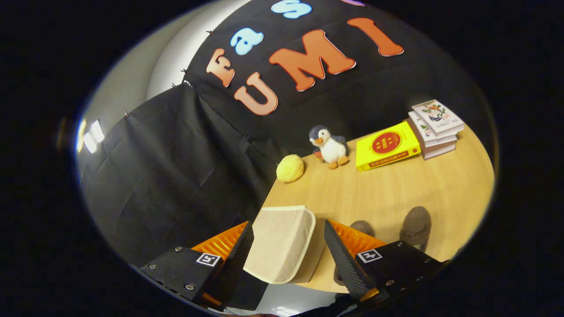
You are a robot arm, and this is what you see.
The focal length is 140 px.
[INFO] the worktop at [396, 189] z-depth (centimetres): 37
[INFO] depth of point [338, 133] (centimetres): 81
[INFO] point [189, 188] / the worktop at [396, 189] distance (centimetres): 115
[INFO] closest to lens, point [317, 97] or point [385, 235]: point [385, 235]
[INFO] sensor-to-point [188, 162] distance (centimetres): 89
